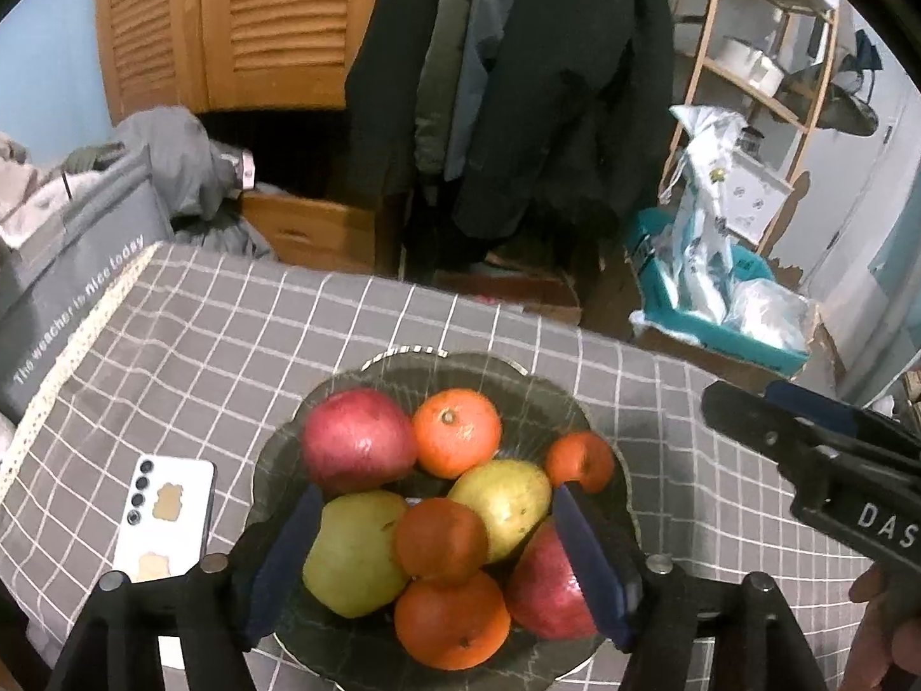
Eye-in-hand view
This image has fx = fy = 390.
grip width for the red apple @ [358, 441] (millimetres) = 67
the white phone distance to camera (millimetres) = 218
